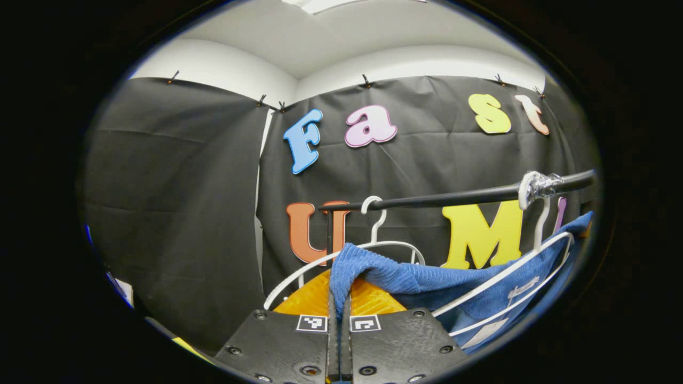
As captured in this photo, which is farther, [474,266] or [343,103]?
[343,103]

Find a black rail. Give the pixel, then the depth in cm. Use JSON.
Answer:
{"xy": [453, 198], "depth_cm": 15.6}

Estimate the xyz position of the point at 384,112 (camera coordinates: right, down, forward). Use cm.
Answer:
(17.5, -37.5, 59.2)

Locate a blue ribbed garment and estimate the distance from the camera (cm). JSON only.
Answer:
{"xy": [427, 280], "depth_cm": 11.7}

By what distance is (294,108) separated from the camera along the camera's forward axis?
801 millimetres

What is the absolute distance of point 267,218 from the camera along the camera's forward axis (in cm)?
72.3

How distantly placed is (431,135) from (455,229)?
0.368m

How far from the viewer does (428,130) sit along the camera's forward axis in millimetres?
516

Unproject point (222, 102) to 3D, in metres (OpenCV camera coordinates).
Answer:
(-0.605, -0.545, 0.588)

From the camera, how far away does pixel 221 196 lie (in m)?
0.595

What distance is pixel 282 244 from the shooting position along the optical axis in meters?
0.680

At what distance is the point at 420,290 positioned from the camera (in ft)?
0.381

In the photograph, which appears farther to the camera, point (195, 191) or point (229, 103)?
point (229, 103)

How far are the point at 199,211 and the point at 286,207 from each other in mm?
388

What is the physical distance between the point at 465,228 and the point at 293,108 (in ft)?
3.261

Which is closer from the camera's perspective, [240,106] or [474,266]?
[474,266]

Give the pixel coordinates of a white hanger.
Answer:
(501, 277)

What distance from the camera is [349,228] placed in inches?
23.16

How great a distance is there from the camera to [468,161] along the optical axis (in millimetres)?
440

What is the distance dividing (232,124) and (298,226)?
658 millimetres
